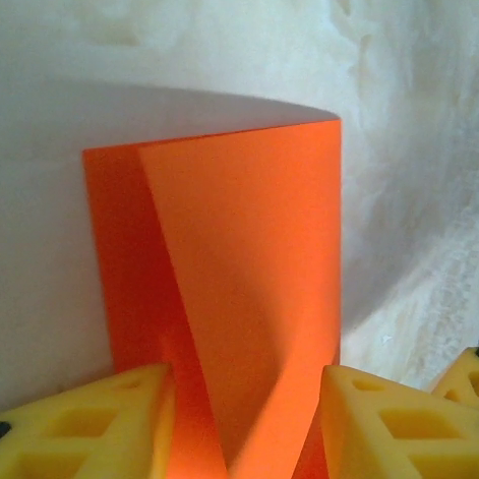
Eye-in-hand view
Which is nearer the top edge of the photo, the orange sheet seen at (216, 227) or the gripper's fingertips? the orange sheet seen at (216, 227)
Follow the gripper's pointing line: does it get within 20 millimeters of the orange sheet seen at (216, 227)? no
